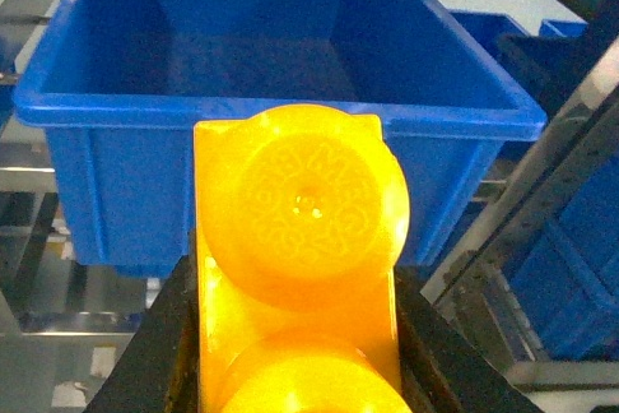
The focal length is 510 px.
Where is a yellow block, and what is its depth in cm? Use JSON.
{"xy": [306, 227], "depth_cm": 6.6}
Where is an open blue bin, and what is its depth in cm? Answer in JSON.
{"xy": [263, 49], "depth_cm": 77.6}
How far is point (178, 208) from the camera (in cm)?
38.8
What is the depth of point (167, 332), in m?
0.069
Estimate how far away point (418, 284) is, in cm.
83.4
